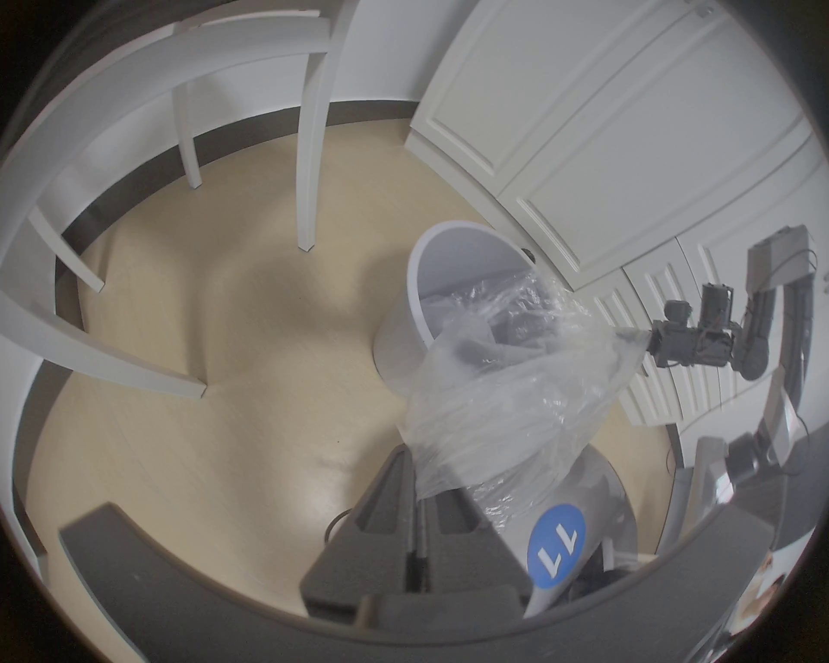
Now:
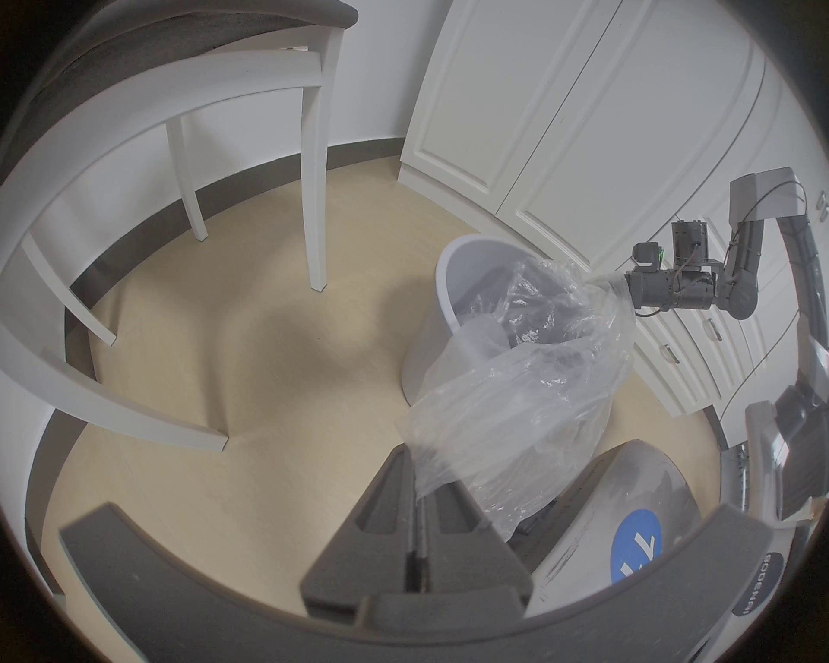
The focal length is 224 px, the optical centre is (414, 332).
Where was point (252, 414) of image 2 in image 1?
[231, 364]
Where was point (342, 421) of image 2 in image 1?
[313, 378]
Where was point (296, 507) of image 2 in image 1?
[264, 454]
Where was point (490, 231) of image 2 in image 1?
[488, 213]
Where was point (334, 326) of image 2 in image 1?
[316, 287]
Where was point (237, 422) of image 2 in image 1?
[216, 371]
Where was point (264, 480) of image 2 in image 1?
[237, 427]
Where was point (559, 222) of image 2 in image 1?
[557, 218]
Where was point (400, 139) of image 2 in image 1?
[415, 103]
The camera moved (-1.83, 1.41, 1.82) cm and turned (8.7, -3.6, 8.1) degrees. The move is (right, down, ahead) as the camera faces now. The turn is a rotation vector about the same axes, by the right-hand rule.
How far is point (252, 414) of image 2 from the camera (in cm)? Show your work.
Same point in image 1: (231, 364)
Lens distortion: too large to triangulate
Estimated depth ≈ 28.7 cm
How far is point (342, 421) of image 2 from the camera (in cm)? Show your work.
Same point in image 1: (313, 378)
Lens distortion: small
With the camera's turn undone = (313, 378) rotated by (-8.7, 3.6, -8.1) degrees = (335, 426)
Parallax in x = 335 - 342 = -7 px, too small to triangulate
Estimated depth ≈ 32.6 cm
